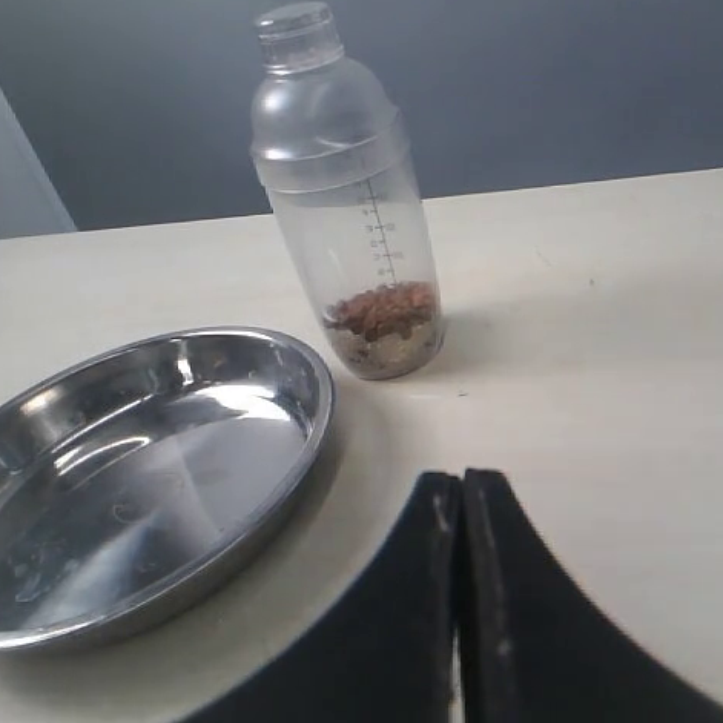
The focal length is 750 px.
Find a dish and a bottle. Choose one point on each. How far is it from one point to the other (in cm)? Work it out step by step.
Dish: pixel (132, 478), depth ≈ 40.8 cm
Bottle: pixel (346, 218), depth ≈ 38.5 cm
Offset across the image ≈ 18.0 cm
Depth offset = 40.8 − 38.5 = 2.3 cm
Distance = √(offset across the image² + depth offset²) = √(18.0² + 2.3²) = 18.1 cm
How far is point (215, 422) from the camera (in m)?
0.433
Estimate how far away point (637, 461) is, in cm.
35.0
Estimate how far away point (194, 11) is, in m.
0.950
